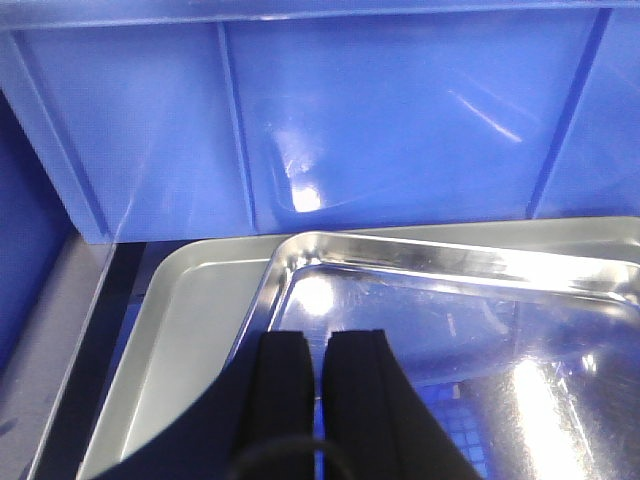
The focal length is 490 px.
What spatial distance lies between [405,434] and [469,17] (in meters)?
0.21

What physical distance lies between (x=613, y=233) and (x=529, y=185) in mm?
71

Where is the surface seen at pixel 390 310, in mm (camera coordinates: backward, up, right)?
(-285, -53, 48)

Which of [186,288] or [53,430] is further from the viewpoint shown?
[186,288]

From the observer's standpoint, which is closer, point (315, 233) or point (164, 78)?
point (164, 78)

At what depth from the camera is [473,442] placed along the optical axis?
252 millimetres

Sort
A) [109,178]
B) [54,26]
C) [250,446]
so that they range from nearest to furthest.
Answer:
[250,446] < [54,26] < [109,178]

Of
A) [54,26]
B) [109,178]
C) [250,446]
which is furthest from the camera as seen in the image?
[109,178]

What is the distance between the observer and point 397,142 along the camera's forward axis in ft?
0.92

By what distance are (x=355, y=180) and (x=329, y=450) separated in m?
0.24

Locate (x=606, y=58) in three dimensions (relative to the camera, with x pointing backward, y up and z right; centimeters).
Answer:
(-25.4, 8.3, 15.3)

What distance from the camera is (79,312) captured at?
290mm

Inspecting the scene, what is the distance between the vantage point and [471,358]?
0.26 m

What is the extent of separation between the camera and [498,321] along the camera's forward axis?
0.910ft

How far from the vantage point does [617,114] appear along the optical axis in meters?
0.28

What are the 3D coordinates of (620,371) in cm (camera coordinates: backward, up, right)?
(-27.7, -8.5, 17.5)

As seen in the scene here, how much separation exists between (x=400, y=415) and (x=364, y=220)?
248 millimetres

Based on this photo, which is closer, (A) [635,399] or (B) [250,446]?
(B) [250,446]

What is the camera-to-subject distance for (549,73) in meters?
0.26

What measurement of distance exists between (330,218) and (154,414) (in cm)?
15.2

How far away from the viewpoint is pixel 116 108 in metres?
0.26

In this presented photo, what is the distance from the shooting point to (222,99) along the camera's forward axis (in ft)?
0.84

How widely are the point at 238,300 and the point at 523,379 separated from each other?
0.543ft
